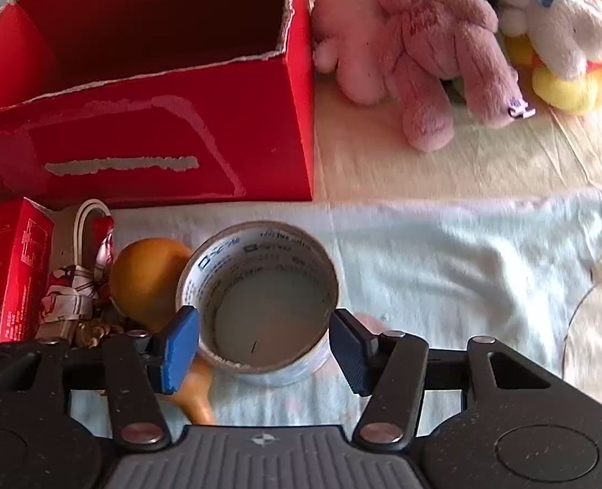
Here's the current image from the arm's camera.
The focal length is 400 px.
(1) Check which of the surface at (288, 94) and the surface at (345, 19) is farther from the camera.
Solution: The surface at (345, 19).
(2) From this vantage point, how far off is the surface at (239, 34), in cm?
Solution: 33.2 centimeters.
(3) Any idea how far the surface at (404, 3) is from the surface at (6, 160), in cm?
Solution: 30.4 centimeters.
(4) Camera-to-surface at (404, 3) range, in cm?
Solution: 25.1 centimeters.
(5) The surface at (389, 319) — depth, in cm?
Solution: 24.5 centimeters.
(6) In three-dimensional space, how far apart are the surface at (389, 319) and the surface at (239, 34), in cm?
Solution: 27.5 centimeters.
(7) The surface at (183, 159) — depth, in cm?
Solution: 23.5 centimeters.
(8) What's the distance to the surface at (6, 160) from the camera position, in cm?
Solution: 22.0 centimeters.
